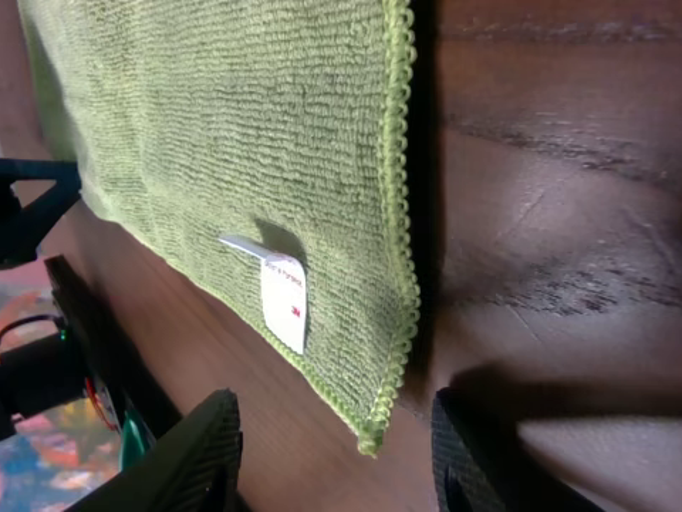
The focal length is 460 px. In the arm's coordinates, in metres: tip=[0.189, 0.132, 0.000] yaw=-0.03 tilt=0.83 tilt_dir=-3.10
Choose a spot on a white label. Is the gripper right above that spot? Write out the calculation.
White label: pixel (284, 303)
Where the gripper would land: (361, 401)
Error right in the picture ≈ -0.033 m
Error up in the picture ≈ 0.007 m
Picture right, in the arm's axes = (cos(yaw), sin(yaw)) = (cos(-0.03), sin(-0.03)) = (1.000, -0.030)
Picture up, in the arm's axes = (-sin(yaw), cos(yaw)) = (0.030, 1.000)
Move = error right · picture right + error up · picture up = -0.033 · (1.000, -0.030) + 0.007 · (0.030, 1.000) = (-0.033, 0.008) m
New position = tip + move = (0.189, 0.132) + (-0.033, 0.008) = (0.156, 0.140) m
Length of the move = √((-0.033)² + 0.008²) = 0.034 m
Lined up (within 0.02 m)? 0.034 ≥ 0.02, so no
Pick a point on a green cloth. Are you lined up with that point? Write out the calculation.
Green cloth: pixel (225, 101)
Where the gripper would land: (361, 401)
Error right in the picture ≈ -0.060 m
Error up in the picture ≈ 0.054 m
Picture right, in the arm's axes = (cos(yaw), sin(yaw)) = (cos(-0.03), sin(-0.03)) = (1.000, -0.030)
Picture up, in the arm's axes = (-sin(yaw), cos(yaw)) = (0.030, 1.000)
Move = error right · picture right + error up · picture up = -0.060 · (1.000, -0.030) + 0.054 · (0.030, 1.000) = (-0.058, 0.056) m
New position = tip + move = (0.189, 0.132) + (-0.058, 0.056) = (0.131, 0.188) m
Length of the move = √((-0.058)² + 0.056²) = 0.081 m
Lined up (within 0.02 m)? 0.081 ≥ 0.02, so no
